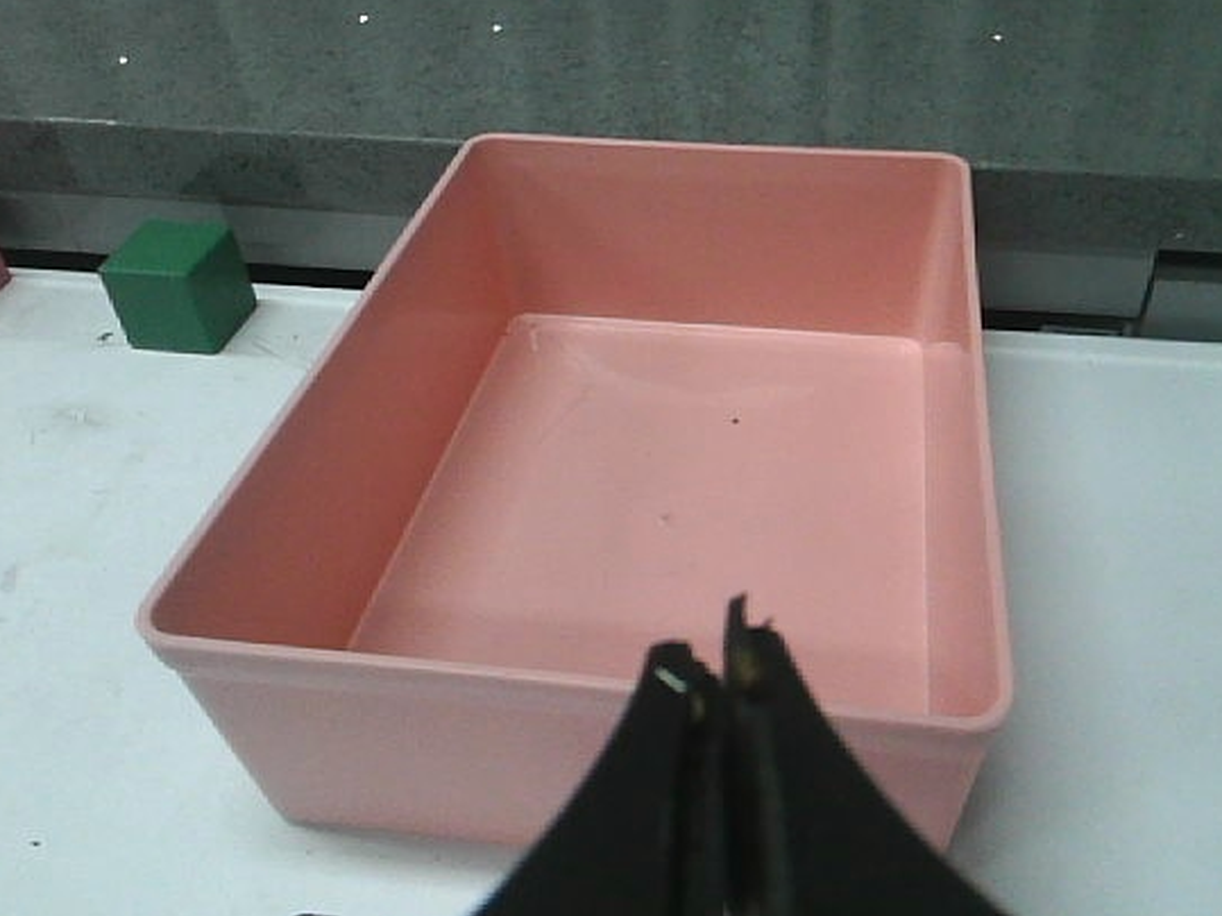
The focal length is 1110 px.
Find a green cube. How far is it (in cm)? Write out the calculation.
Location: (177, 286)
Endpoints: (156, 221), (199, 352)
Span in pixels = √((199 - 156)² + (352 - 221)²) = 138 px
Physical span ≈ 7.4 cm
Distance = focal length × physical span / span in pixels = 1110 × 7.4 / 138 = 59.5 cm
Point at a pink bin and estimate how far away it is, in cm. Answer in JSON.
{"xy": [642, 382], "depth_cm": 55.4}
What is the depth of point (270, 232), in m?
0.62
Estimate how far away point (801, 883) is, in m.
0.07
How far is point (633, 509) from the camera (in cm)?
48.6
